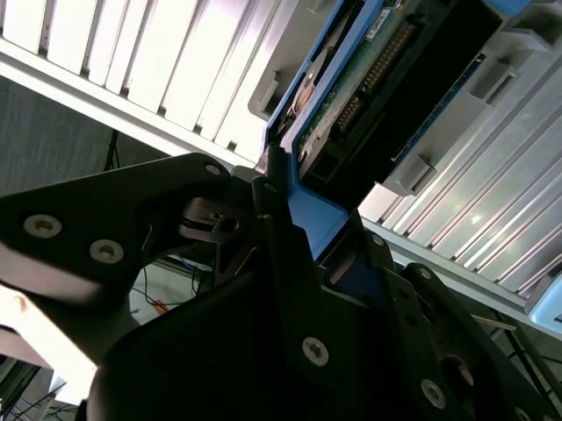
Point 542,133 and point 85,350: distance? Use centimeters. No need to be exact.
Answer: about 44 cm
What depth does the camera see point 205,38 at? Use centimeters. No need to be exact.
Answer: about 32 cm
Is point 205,367 nearer than 8.1 cm to the camera or not? (yes/no)
Answer: yes
Guess how far point 39,109 is from the lens. Use centimeters. No need to be exact.
Answer: about 116 cm
Which is the more faraway one, point 213,40 or point 232,196?
Answer: point 213,40
Where along the depth axis is point 542,133, counting from the camera? Use centimeters. No need to be exact.
Answer: about 36 cm
What distance separates point 85,350 from the camera? Use centimeters. No need to be exact.
Answer: about 6 cm
Estimate the distance that separates point 213,40 and point 205,367. Use centimeters. No need to be exact.
Answer: about 32 cm
